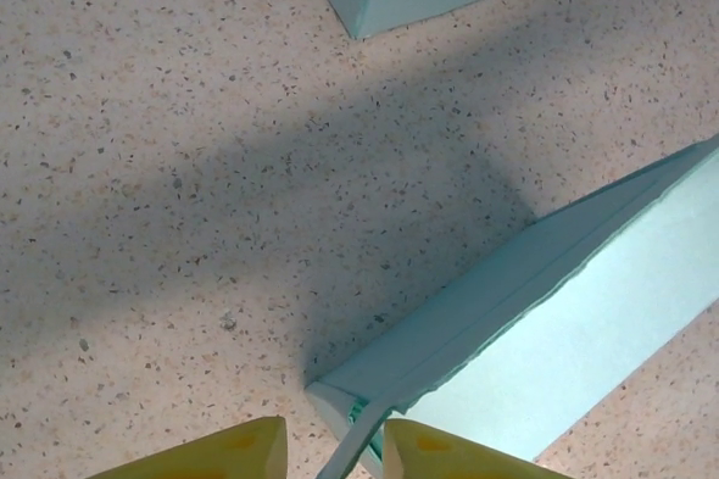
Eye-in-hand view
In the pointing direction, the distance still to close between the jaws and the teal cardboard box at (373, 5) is 20 cm.
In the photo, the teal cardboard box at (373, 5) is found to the right of the gripper.
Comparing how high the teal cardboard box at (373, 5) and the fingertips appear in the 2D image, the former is higher.
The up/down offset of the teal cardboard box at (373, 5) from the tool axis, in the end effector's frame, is 8 cm up.
